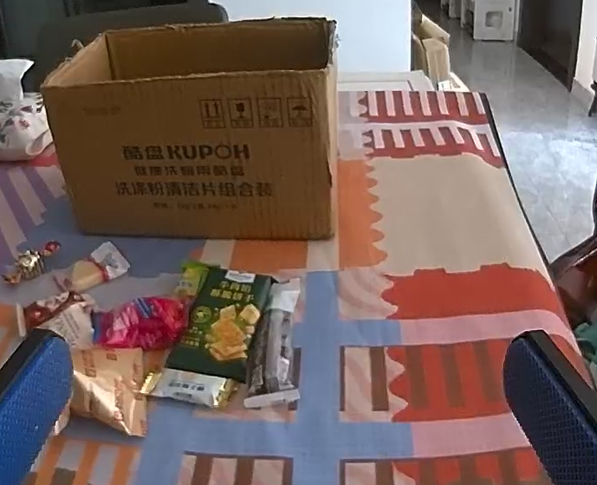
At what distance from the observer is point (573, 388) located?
0.277ft

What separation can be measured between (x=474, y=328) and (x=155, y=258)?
0.839 feet

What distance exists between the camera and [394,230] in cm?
44.3

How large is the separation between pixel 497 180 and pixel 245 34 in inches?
11.36

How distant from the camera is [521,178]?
1899mm

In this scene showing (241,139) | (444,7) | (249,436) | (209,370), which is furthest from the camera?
(444,7)

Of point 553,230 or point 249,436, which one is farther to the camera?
point 553,230

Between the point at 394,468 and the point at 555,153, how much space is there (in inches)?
82.57

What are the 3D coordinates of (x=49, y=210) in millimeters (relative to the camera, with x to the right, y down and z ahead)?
(-250, -27, 497)

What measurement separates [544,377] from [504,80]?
9.892 feet

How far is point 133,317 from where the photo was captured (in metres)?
0.341

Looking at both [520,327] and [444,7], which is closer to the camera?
[520,327]

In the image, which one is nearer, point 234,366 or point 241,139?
point 234,366

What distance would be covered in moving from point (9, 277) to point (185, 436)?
0.715 feet

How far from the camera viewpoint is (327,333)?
1.165 ft

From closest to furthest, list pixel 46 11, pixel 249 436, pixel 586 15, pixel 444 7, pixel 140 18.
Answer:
1. pixel 249 436
2. pixel 140 18
3. pixel 46 11
4. pixel 586 15
5. pixel 444 7

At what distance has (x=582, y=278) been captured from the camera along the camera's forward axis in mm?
466

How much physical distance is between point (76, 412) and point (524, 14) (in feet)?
11.848

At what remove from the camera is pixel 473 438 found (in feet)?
0.915

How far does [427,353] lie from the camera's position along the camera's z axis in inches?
13.18

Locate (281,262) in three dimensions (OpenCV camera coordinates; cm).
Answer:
(-1.3, 1.6, 41.9)

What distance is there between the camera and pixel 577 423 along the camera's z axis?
0.257 ft

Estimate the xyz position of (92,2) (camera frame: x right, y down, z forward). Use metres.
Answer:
(-0.676, -0.768, 1.521)
